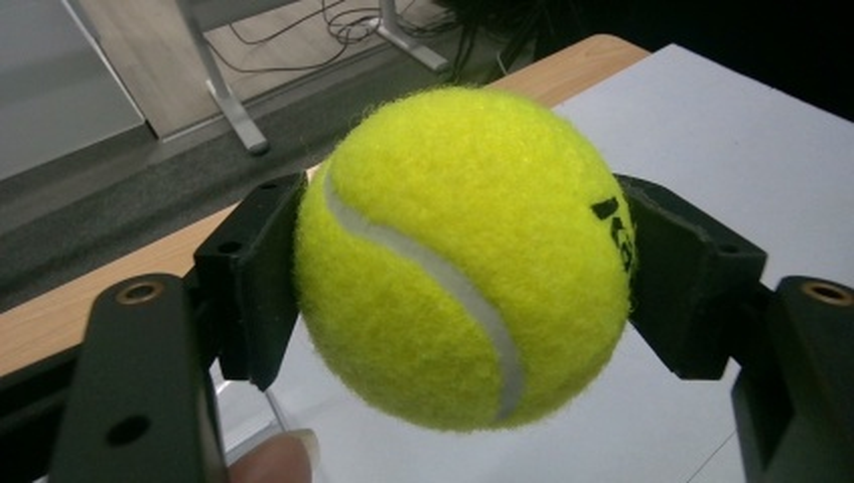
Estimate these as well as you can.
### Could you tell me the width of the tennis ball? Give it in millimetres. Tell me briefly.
Edge to edge, the tennis ball spans 67mm.

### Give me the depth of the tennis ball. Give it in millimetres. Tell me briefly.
The z-distance from the camera to the tennis ball is 72mm.

